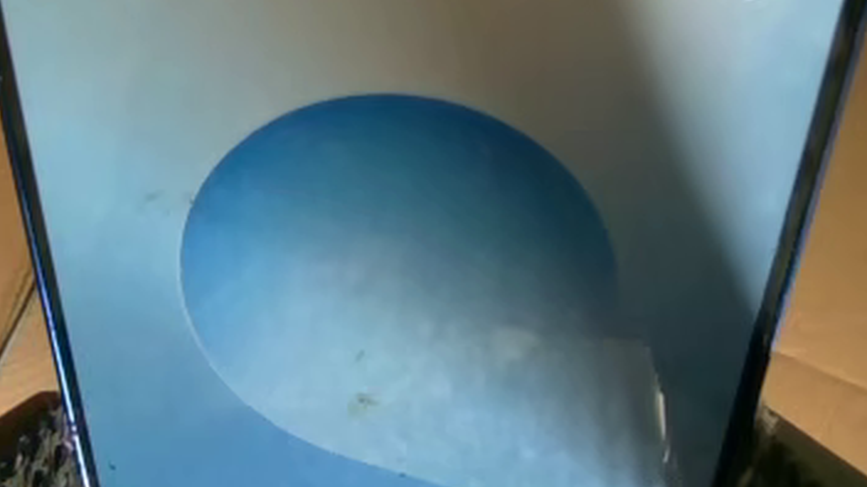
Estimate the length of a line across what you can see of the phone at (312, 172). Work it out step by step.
Actual size: about 7.8 cm
Edges: (13, 164), (816, 186)
Apparent size = sqrt((816 - 13)^2 + (186 - 164)^2) = 803 px
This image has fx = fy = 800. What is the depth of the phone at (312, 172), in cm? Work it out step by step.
Distance from the camera = focal length * actual size / apparent size = 800 * 7.8 / 803 = 7.8 cm
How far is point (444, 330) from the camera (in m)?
0.084
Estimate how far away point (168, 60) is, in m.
0.074
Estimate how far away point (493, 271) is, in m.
0.081
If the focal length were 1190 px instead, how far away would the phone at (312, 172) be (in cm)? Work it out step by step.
Distance from the camera = focal length * actual size / apparent size = 1190 * 7.8 / 803 = 11.6 cm
